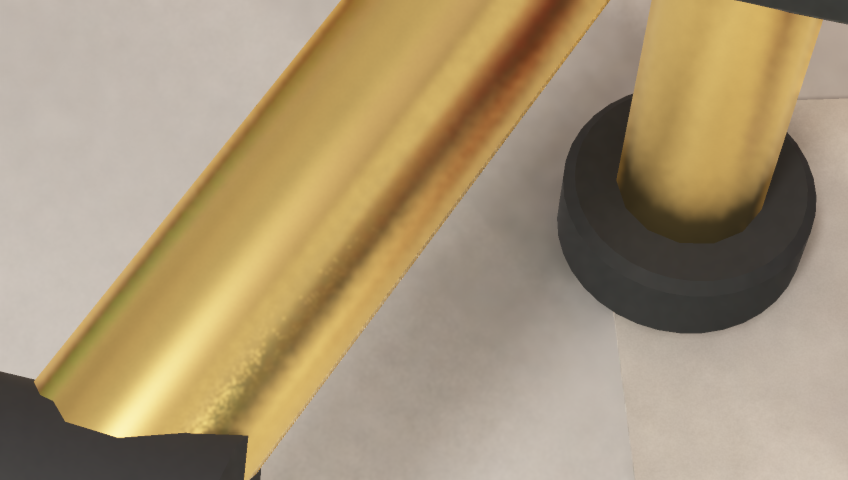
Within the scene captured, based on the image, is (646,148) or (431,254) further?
(431,254)

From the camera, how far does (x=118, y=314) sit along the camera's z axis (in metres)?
0.417

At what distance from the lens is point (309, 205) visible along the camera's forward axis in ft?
1.381

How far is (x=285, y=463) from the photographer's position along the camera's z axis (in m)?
0.645

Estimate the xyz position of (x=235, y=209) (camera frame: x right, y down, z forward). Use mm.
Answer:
(-44, -7, 421)

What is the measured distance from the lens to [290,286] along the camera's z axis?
1.368 feet

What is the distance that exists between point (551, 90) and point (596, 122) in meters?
0.058

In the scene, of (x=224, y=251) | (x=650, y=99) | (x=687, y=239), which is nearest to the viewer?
(x=224, y=251)

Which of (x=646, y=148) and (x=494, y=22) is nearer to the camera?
(x=494, y=22)

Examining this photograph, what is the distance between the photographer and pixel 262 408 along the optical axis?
1.365 feet

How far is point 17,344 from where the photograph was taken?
0.668 m

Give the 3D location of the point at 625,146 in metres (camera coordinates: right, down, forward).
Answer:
(0.072, -0.033, 0.646)

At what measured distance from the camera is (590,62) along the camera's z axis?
0.744 meters

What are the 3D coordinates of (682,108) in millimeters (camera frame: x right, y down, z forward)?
(85, -43, 592)

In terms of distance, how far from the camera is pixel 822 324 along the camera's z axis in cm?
67.7

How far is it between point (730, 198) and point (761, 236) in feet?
0.108

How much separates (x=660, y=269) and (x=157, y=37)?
0.238 m

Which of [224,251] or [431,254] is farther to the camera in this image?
[431,254]

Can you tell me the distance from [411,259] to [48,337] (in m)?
0.268

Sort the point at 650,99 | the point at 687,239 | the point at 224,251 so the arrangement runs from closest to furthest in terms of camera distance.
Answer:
1. the point at 224,251
2. the point at 650,99
3. the point at 687,239

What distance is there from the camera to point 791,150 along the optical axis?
67.7 centimetres

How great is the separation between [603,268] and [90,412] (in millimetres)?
291

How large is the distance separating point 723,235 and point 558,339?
73 millimetres
